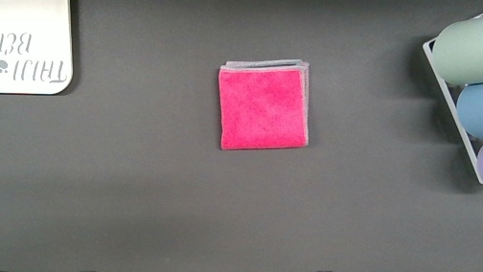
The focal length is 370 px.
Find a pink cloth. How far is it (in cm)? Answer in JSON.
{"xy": [264, 100], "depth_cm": 51.2}
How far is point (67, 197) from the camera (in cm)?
56.5
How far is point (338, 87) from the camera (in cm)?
52.1
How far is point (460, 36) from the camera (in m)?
0.421
